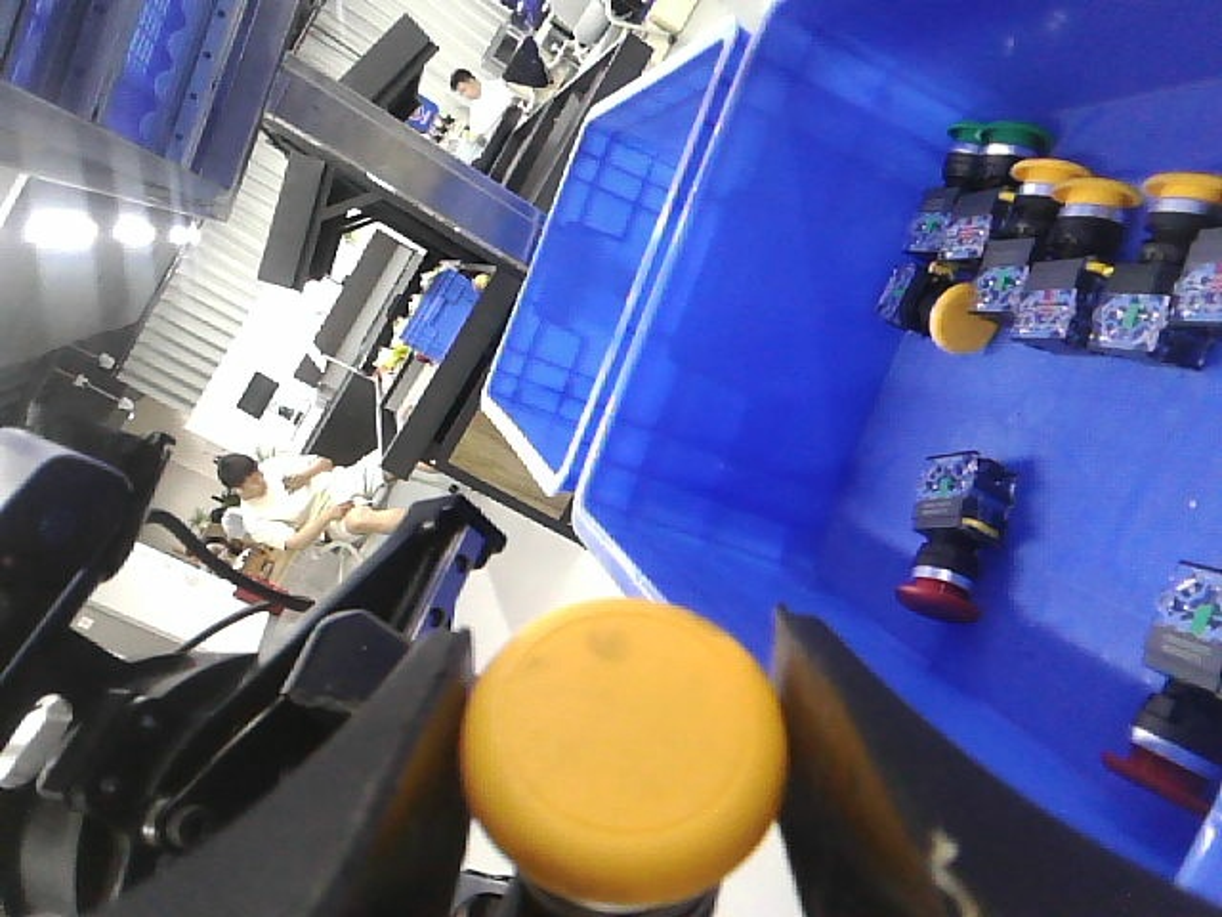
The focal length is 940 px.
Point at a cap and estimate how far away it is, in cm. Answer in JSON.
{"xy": [625, 767], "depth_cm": 9.5}
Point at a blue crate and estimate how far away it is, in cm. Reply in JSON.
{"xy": [802, 344], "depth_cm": 56.6}
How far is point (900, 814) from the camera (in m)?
0.073
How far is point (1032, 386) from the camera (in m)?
0.471
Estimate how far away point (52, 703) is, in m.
0.199
